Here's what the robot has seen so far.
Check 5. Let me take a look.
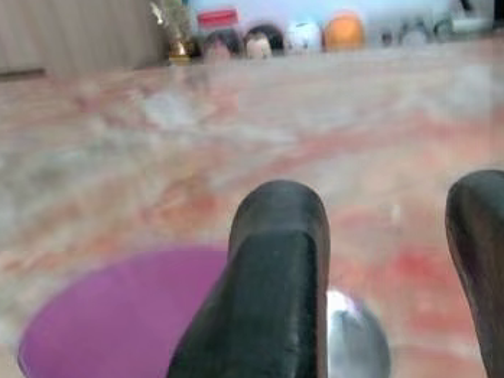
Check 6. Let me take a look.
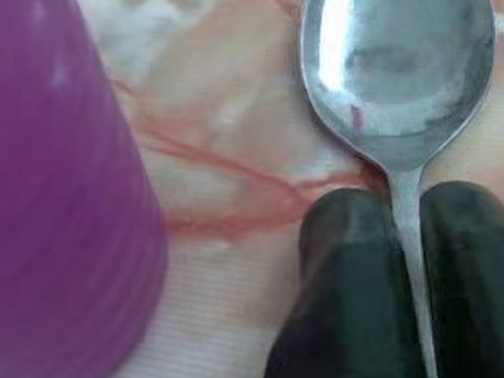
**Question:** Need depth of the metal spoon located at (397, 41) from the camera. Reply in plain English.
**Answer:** I'd estimate 4.9 in.

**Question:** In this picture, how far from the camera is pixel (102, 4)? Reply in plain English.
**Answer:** Roughly 6.1 in.

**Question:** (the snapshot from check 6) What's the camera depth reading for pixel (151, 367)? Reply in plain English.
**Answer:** Looks like 3.7 in.

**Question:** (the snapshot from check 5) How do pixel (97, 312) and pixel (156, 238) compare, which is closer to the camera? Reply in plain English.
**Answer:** Pretty sure it's pixel (97, 312).

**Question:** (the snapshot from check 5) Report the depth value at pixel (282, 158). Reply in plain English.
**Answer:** The depth is 18.3 in.

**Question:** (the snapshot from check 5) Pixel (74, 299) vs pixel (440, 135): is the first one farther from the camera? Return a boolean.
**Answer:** False

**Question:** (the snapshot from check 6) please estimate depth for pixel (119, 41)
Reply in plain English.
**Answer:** 5.7 in.

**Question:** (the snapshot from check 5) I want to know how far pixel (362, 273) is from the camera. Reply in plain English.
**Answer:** I'd say 11.6 in.

